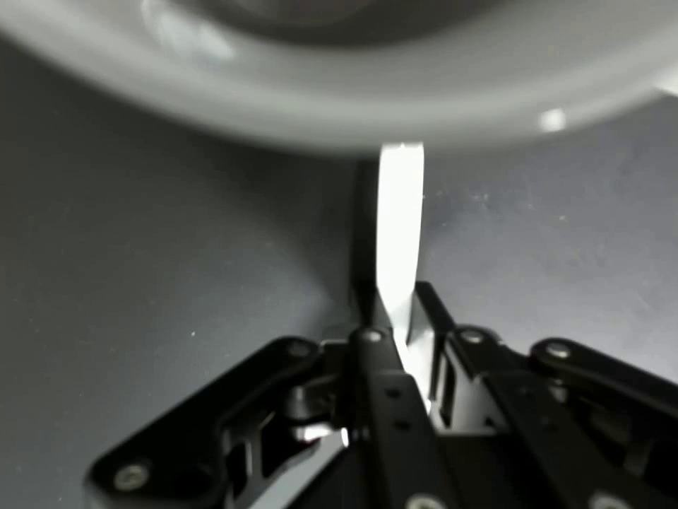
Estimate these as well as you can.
Between the point at column 152, row 179 and the point at column 578, row 256, the one lying at greater depth is the point at column 578, row 256.
From where the picture was taken, the white spoon @ column 400, row 219 is about 16.2 cm away.
The camera sees the point at column 196, row 154 at a depth of 15.7 cm.
